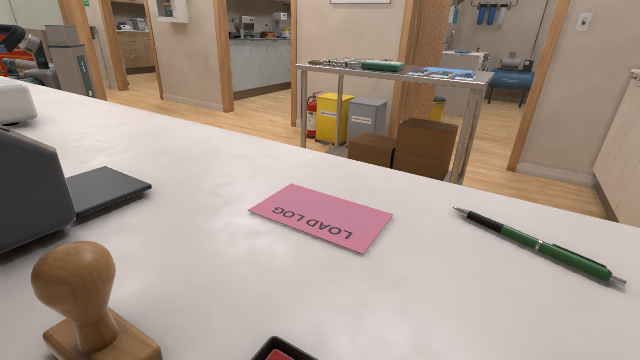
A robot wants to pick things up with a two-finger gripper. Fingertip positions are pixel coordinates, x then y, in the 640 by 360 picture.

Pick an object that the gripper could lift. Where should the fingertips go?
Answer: [[494, 243], [511, 225]]

